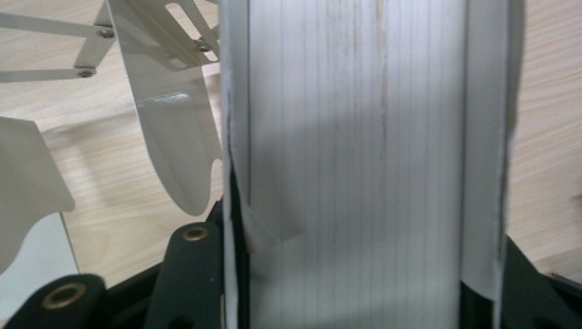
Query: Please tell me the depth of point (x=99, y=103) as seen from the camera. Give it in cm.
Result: approximately 25.1 cm
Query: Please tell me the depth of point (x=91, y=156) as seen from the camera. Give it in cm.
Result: approximately 25.3 cm
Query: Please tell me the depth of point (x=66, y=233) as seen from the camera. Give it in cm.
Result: approximately 25.4 cm
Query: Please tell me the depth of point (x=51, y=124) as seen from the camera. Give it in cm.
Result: approximately 25.0 cm
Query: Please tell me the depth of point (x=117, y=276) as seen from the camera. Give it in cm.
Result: approximately 26.0 cm
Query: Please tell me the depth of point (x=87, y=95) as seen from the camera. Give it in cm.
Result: approximately 25.0 cm
